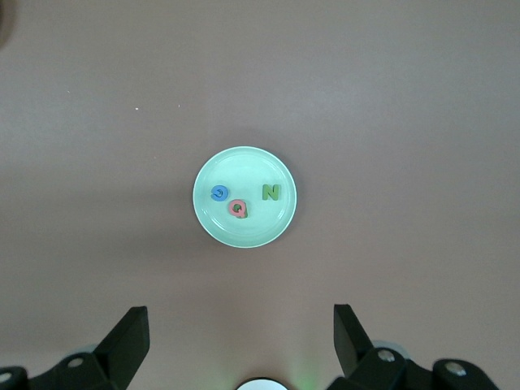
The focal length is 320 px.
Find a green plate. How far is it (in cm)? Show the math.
Position in the image: (255, 178)
Endpoints: (192, 197), (296, 197)
Size in pixels = 296 − 192 = 104 px
True size ≈ 19.8 cm
Depth = focal length × true size / size in pixels = 320 × 19.8 / 104 = 60.9 cm
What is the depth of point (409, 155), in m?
0.60
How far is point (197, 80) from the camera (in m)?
0.59
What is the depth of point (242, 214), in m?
0.62
